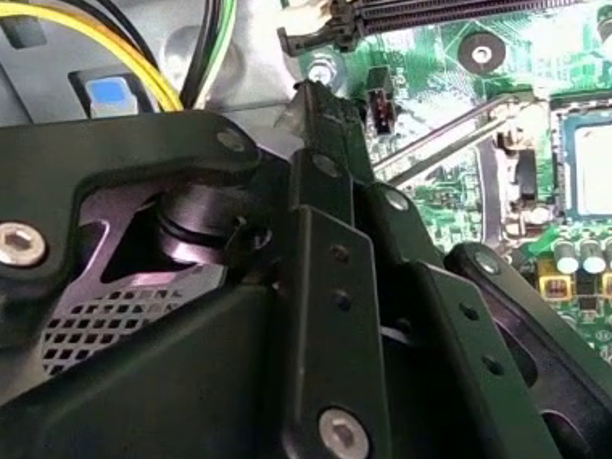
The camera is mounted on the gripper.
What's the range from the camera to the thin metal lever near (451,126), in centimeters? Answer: 18.1 cm
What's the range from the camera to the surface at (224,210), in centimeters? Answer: 11.2 cm
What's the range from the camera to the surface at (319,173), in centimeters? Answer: 11.9 cm
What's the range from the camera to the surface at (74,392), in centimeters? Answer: 6.3 cm
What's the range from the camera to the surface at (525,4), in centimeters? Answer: 14.9 cm
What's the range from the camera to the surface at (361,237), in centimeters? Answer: 10.2 cm
